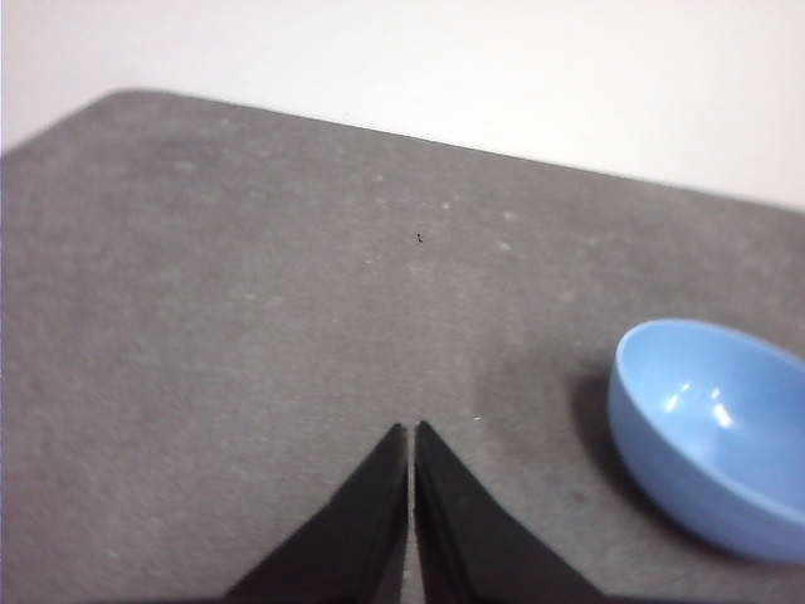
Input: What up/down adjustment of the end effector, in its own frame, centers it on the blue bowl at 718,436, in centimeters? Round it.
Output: Shift 11 cm down.
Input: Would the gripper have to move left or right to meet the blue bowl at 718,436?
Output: Going by the photo, right.
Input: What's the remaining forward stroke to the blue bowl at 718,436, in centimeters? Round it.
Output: Approximately 17 cm.
